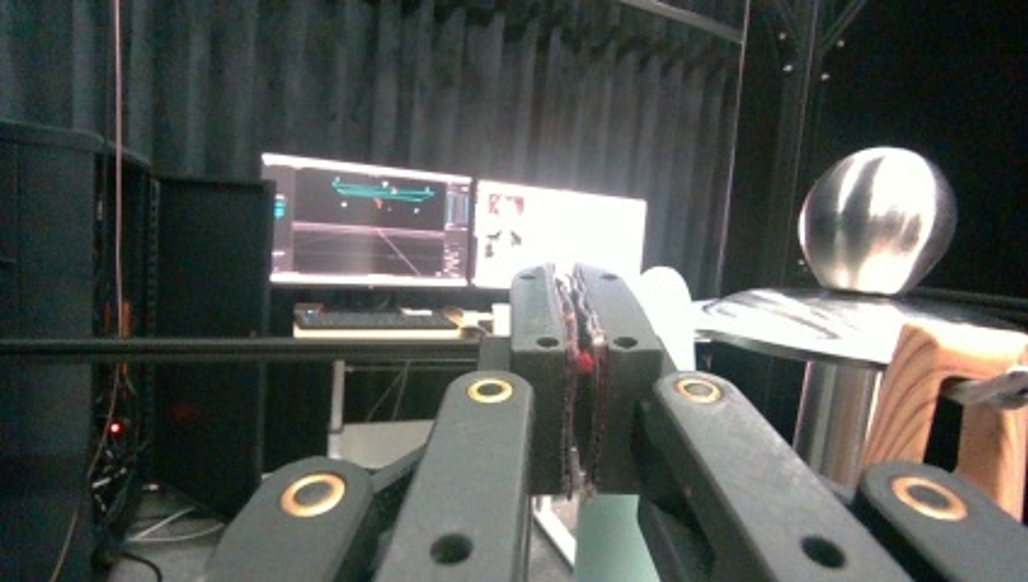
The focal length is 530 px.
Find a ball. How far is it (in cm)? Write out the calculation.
Pixel: (876, 219)
Edge pixels: (877, 146), (877, 294)
Span in the image = 294 − 146 = 148 px
Physical span ≈ 3.5 cm
Distance = focal length × physical span / span in the image = 530 × 3.5 / 148 = 12.5 cm
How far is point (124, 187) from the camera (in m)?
1.414
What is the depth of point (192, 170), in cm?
165.5
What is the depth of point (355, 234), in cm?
149.3
